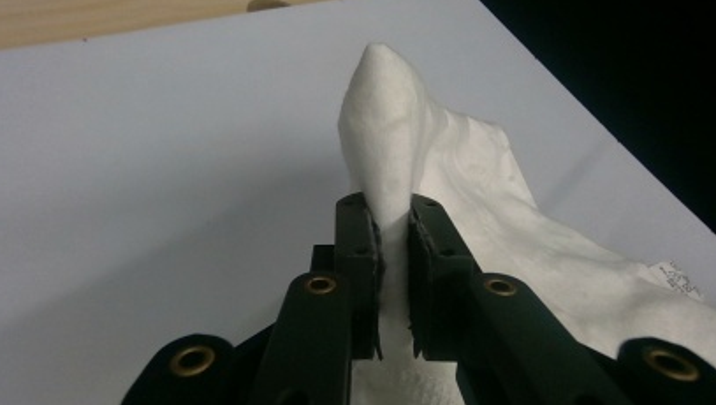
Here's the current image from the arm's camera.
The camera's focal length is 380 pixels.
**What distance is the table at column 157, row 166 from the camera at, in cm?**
18.8 cm, roughly.

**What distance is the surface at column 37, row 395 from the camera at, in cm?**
13.1 cm, roughly.

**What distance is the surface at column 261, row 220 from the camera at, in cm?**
19.6 cm, roughly.

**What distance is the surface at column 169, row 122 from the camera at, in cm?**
20.2 cm, roughly.

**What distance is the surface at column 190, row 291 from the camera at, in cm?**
16.7 cm, roughly.

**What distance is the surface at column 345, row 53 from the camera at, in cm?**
29.2 cm, roughly.

